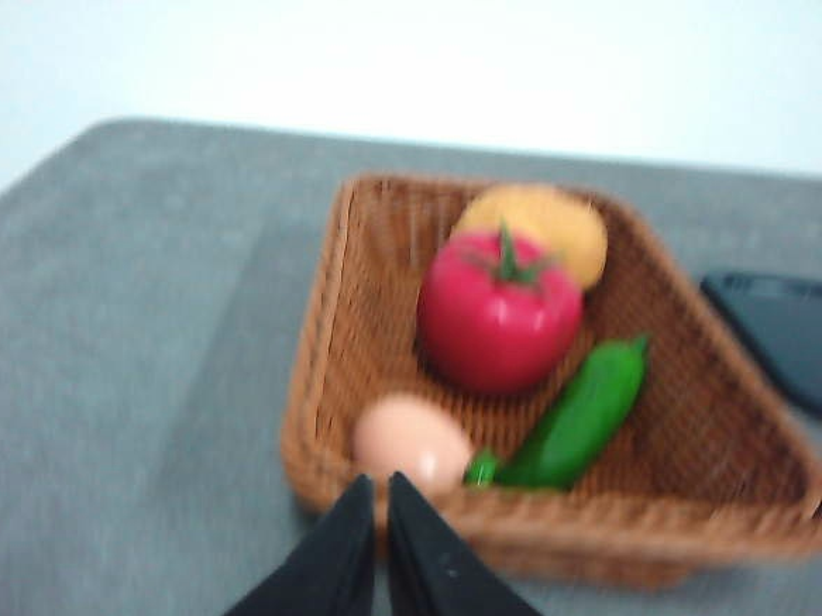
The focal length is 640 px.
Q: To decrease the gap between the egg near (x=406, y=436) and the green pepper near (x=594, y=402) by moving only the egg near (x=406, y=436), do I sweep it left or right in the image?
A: right
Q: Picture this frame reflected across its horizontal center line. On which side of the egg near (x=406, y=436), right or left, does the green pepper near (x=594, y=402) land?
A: right
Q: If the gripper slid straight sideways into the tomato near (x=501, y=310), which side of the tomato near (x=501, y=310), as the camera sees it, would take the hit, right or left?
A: left
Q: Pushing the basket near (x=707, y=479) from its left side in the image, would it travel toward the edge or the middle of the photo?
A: the edge
